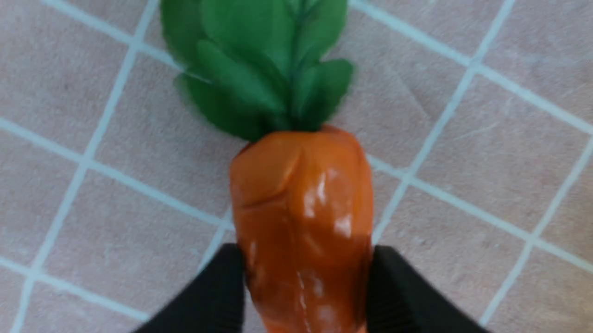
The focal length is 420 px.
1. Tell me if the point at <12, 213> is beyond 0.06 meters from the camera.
Yes.
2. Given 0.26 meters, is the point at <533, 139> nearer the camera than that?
Yes.
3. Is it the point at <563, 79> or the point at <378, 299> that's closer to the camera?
The point at <378, 299>.
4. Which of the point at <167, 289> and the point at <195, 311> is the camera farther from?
The point at <167, 289>.
